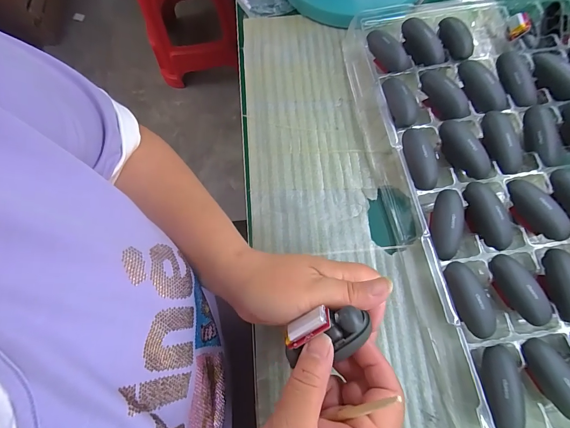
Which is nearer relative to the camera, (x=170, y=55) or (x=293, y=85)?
(x=293, y=85)

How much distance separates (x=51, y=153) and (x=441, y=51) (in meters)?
0.386

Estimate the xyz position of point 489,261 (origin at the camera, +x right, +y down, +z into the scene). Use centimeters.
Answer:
(18.8, 4.4, 29.2)

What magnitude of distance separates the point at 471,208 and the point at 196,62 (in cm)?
112.0

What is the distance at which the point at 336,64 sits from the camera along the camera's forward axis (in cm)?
39.8

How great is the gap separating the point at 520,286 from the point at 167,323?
288 mm

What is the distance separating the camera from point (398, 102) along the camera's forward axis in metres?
0.336

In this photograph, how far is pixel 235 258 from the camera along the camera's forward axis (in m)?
0.245

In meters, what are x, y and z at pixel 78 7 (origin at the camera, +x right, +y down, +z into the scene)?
(-0.910, -0.910, 1.399)

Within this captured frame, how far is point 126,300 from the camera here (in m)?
0.194

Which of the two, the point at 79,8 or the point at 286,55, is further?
the point at 79,8

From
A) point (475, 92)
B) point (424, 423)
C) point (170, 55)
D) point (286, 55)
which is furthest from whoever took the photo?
point (170, 55)

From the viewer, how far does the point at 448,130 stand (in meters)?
0.326

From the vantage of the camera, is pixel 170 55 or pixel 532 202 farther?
pixel 170 55

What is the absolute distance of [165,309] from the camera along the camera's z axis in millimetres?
217

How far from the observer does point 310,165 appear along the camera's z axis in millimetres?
359

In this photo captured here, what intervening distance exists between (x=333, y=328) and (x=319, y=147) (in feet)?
0.707

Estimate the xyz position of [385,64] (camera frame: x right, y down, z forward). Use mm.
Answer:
(118, -175, 371)

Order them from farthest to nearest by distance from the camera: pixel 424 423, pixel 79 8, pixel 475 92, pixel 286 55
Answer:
pixel 79 8, pixel 286 55, pixel 475 92, pixel 424 423

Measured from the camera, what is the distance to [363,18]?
379mm

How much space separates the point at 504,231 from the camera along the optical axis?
0.290 m

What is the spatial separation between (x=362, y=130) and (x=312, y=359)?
0.261 m

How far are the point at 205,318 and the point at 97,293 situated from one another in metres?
0.118
